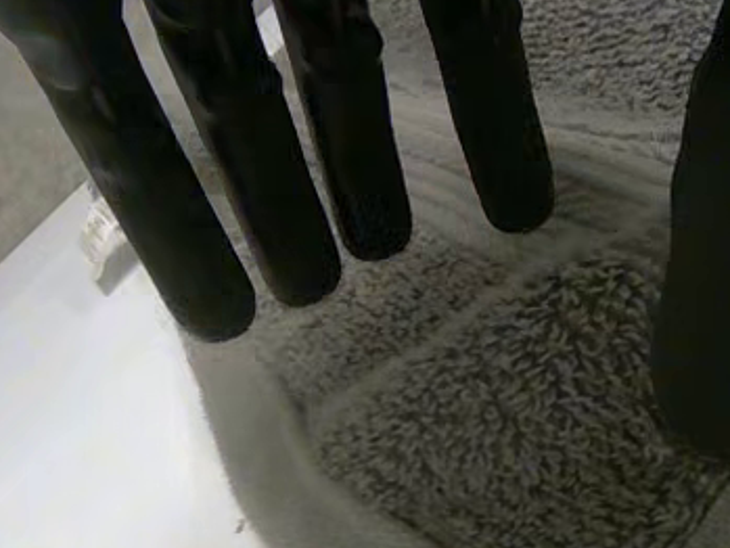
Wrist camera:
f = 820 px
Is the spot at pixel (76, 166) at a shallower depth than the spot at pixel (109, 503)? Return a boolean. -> False
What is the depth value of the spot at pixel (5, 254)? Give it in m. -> The spot at pixel (5, 254) sits about 0.637 meters away.
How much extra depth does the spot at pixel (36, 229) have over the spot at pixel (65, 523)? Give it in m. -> Estimated 0.411 meters.
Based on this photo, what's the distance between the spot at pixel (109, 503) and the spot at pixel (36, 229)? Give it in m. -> Around 0.462 meters.
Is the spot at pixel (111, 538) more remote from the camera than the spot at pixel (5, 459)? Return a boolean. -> False
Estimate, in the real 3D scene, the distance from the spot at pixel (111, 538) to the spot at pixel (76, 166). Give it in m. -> They're about 0.488 meters apart.
